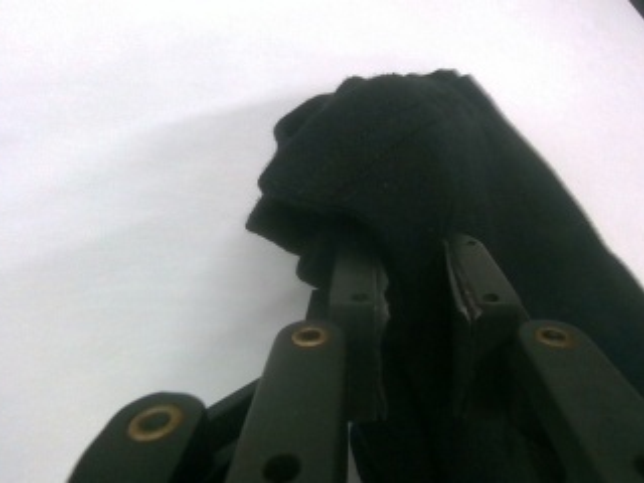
quick q: point x=278, y=377 under 30 mm from the cam? Return a boolean. false
Range to point x=389, y=367? 89 mm
the depth at the cloth at x=421, y=159? 106 mm
How far back from the lens is point x=510, y=331? 73 mm
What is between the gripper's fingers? Dark, bunched-up fabric
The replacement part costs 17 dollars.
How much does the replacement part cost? 17 dollars
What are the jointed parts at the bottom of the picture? They are the fingers of the gripper.
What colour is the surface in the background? White
